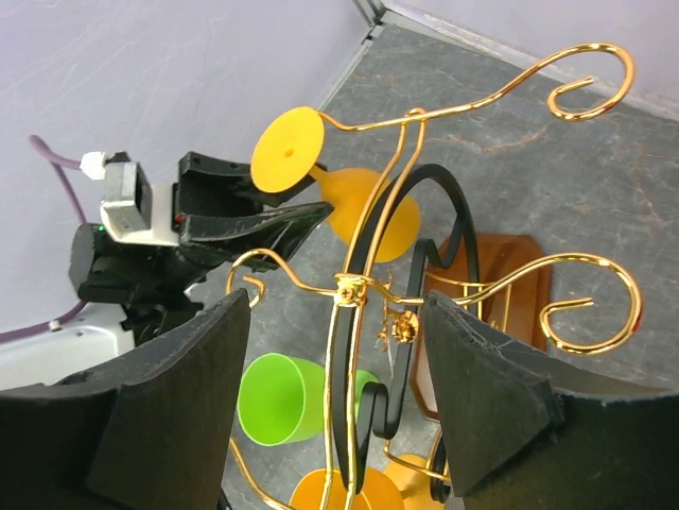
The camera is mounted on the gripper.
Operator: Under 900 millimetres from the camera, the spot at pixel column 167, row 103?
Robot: Yes
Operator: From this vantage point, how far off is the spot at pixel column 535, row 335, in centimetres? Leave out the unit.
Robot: 42.1
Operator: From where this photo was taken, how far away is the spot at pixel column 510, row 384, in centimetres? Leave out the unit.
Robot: 7.4
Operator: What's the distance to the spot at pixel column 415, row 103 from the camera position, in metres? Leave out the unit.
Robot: 0.603
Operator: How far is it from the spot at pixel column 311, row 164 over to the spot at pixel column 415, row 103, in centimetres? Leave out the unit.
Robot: 35.6
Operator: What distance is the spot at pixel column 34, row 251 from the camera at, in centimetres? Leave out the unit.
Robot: 62.6
